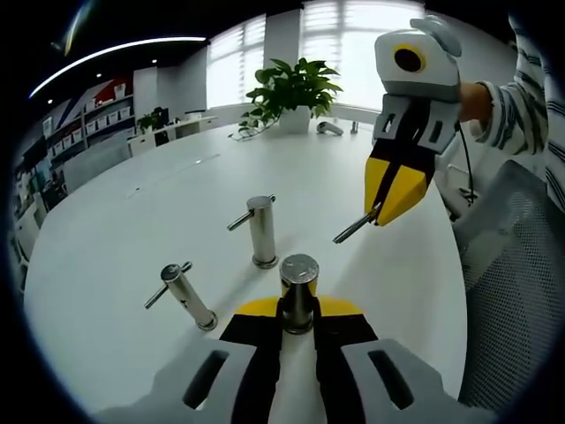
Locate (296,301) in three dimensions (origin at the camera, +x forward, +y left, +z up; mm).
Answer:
(96, -1, -47)

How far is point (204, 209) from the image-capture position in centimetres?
25.0

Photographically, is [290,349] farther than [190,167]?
No

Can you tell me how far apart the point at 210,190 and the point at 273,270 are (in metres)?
0.21

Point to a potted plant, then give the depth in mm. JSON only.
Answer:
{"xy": [295, 88], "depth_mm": 610}

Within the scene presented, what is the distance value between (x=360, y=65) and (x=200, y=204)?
2.46 metres

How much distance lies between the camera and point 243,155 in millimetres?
476

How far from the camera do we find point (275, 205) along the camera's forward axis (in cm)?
26.3

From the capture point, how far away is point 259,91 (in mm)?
622

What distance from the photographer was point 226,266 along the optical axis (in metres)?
0.17

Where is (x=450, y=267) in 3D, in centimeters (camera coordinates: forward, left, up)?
(16.0, -18.8, -6.1)

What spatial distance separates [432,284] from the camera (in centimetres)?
14.5

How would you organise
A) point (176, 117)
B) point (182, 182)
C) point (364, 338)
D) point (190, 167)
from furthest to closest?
1. point (176, 117)
2. point (190, 167)
3. point (182, 182)
4. point (364, 338)

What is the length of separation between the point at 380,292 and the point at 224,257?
6.07 inches

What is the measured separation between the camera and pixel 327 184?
325mm

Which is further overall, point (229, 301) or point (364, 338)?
point (229, 301)

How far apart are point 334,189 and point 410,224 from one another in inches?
5.49

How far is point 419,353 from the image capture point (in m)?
0.09
